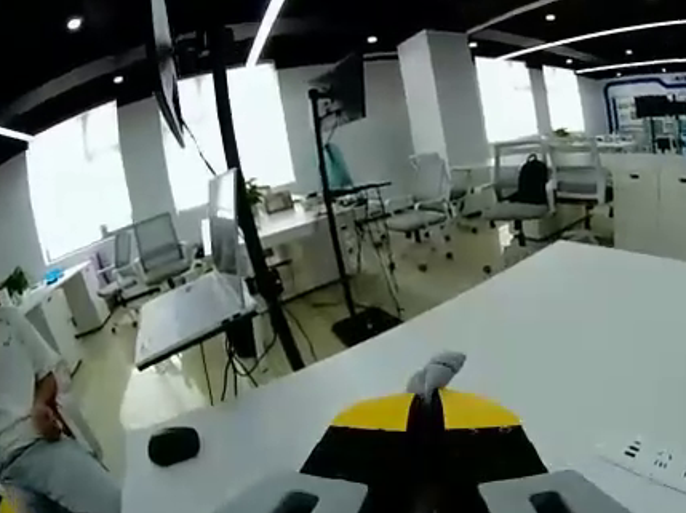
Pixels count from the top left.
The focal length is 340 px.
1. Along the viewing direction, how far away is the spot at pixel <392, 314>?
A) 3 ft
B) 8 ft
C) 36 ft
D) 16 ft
B
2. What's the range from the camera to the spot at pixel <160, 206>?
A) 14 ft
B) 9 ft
A
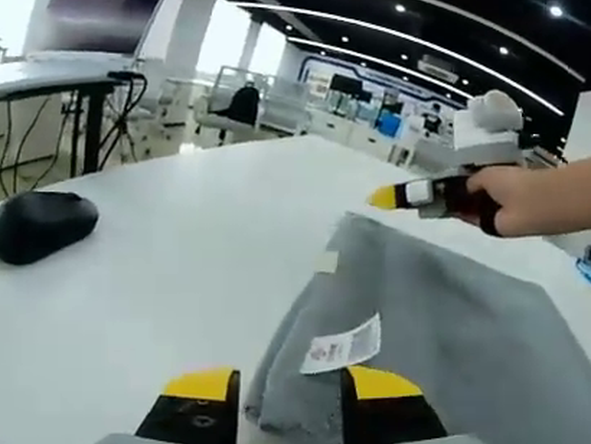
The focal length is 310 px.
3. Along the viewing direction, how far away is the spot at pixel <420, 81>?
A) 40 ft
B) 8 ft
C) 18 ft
C
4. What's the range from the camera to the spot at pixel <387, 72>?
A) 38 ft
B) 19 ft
B
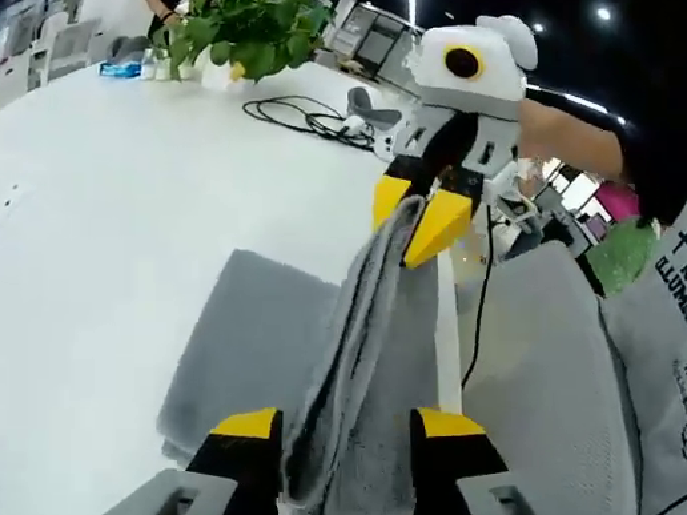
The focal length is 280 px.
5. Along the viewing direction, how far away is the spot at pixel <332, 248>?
1 ft
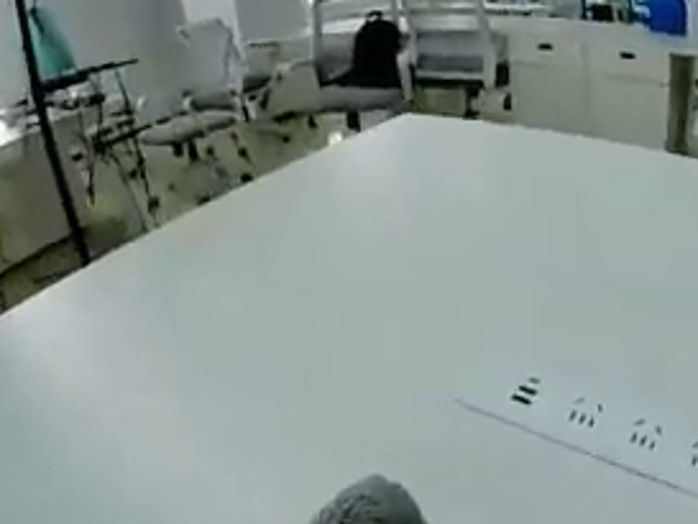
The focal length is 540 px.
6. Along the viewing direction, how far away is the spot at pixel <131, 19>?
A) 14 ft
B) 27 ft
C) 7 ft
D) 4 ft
A
